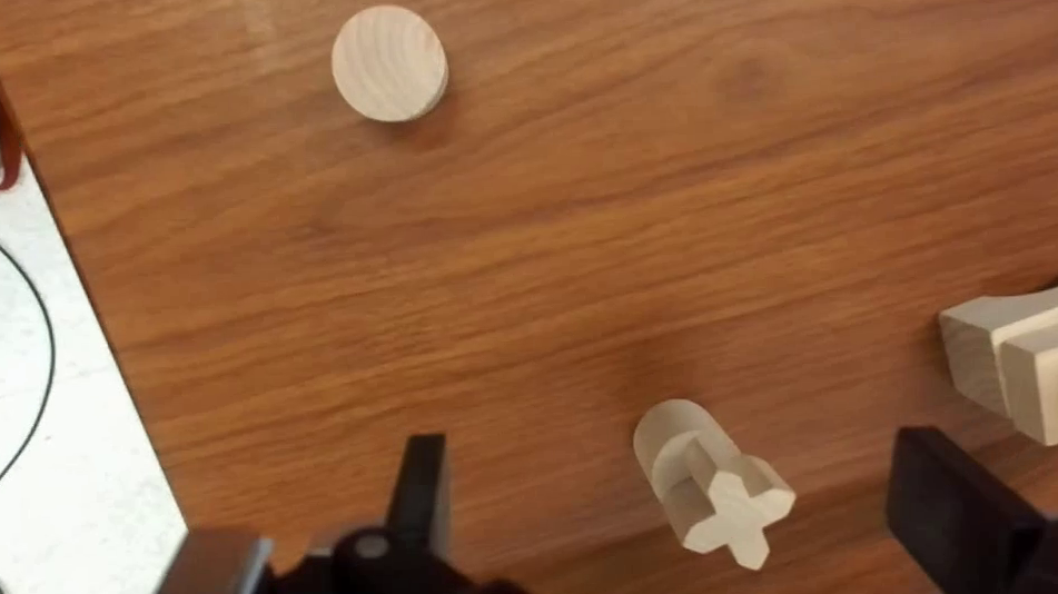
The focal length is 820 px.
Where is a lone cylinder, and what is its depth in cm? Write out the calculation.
Position in the image: (391, 62)
Opposite edges: (333, 78), (444, 50)
Size in the image = sqrt((444 - 333)^2 + (78 - 50)^2) = 114 px
True size ≈ 2.9 cm
Depth = focal length * true size / size in the image = 820 * 2.9 / 114 = 20.9 cm
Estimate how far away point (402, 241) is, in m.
0.253
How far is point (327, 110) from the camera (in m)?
0.241
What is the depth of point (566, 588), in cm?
28.9
